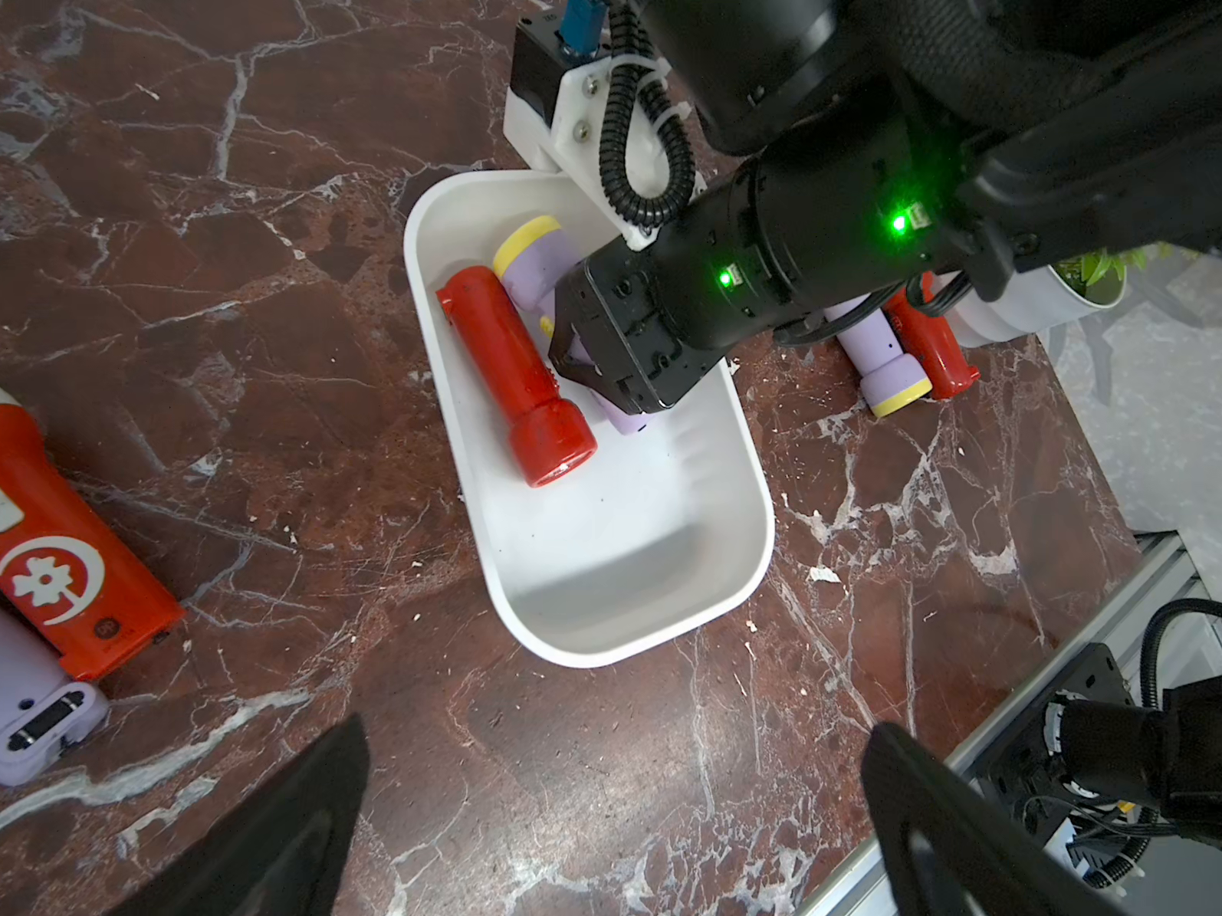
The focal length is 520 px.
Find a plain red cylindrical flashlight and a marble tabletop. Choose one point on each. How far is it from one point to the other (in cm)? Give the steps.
Plain red cylindrical flashlight: pixel (518, 375), depth ≈ 28.4 cm
Marble tabletop: pixel (199, 279), depth ≈ 27.2 cm
Offset across the image ≈ 17.3 cm
Depth offset = 28.4 − 27.2 = 1.2 cm
Distance = √(offset across the image² + depth offset²) = √(17.3² + 1.2²) = 17.3 cm
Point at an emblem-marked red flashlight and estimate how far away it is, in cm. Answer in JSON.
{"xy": [17, 542], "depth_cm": 19.6}
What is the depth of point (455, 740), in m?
0.266
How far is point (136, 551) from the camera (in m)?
0.236
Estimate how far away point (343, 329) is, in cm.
29.3
